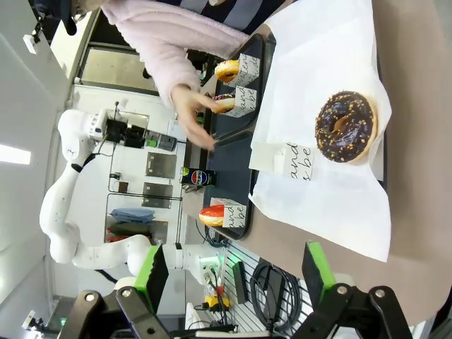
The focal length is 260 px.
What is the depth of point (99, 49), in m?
2.89
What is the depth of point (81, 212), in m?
2.51
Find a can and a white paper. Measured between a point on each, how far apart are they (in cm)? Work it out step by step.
Can: pixel (196, 176), depth ~ 77.5 cm
White paper: pixel (341, 206), depth ~ 31.3 cm
Difference across the image ~ 24.5 cm
Depth difference = 77.5 - 31.3 = 46.2 cm
Straight-line distance = sqrt(difference across the image**2 + depth difference**2) = sqrt(24.5**2 + 46.2**2) = 52.3 cm
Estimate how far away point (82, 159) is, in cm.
78.4
